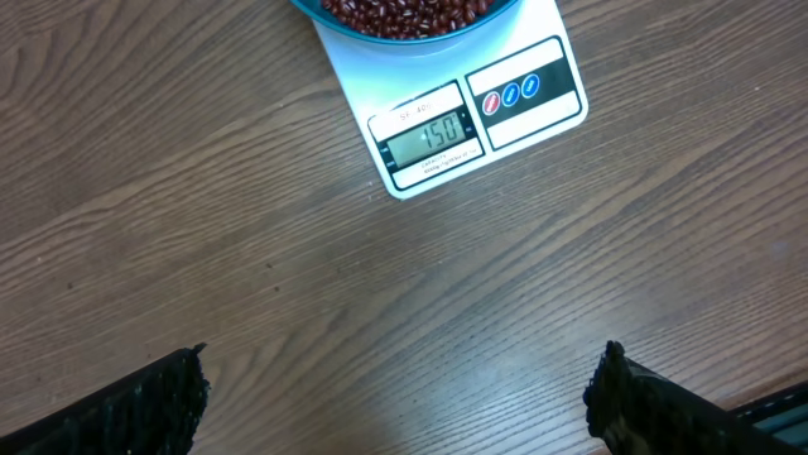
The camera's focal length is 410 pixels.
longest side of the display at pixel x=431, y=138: 51 mm
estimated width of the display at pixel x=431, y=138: 21 mm
